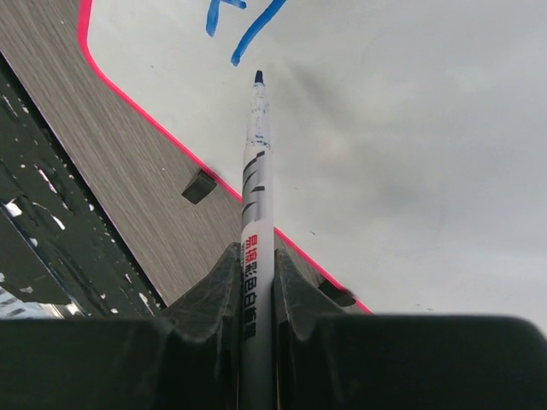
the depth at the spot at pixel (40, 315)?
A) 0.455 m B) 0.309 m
B
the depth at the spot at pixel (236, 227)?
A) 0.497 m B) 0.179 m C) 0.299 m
C
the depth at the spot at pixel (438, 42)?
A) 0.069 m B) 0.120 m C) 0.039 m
B
